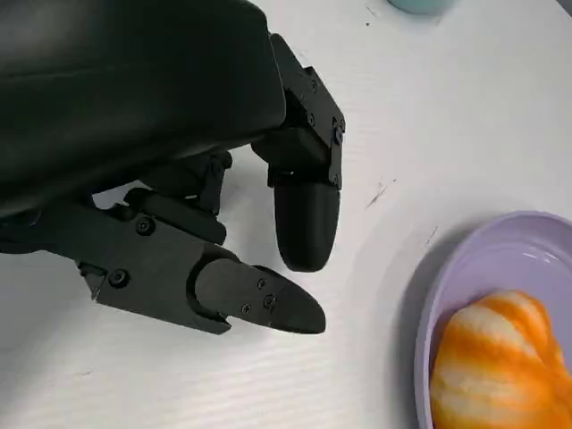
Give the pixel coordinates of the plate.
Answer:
(447, 277)

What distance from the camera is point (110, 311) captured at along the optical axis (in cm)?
15.4

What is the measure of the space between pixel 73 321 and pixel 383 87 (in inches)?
8.48

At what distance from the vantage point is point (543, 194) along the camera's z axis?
0.25 m

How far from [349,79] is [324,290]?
0.13m

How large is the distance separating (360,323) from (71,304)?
0.457ft

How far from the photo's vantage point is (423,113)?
234 millimetres

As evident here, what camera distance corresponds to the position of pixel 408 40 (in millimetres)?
243

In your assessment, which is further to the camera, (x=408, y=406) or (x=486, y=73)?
(x=486, y=73)

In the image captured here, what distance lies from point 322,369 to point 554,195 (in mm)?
217

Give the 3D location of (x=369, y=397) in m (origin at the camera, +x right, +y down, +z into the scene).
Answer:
(0.041, 0.096, 0.183)

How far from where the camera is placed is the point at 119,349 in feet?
0.50

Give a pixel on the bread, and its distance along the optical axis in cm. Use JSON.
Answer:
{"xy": [491, 365], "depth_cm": 16.1}

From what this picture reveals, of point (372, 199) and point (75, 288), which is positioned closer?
point (75, 288)

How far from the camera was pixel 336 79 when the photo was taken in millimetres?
217

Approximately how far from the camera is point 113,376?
15.0 cm

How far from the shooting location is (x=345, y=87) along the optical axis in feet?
0.72

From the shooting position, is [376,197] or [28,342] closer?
[28,342]

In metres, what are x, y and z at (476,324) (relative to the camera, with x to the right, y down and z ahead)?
(0.093, 0.055, 0.175)
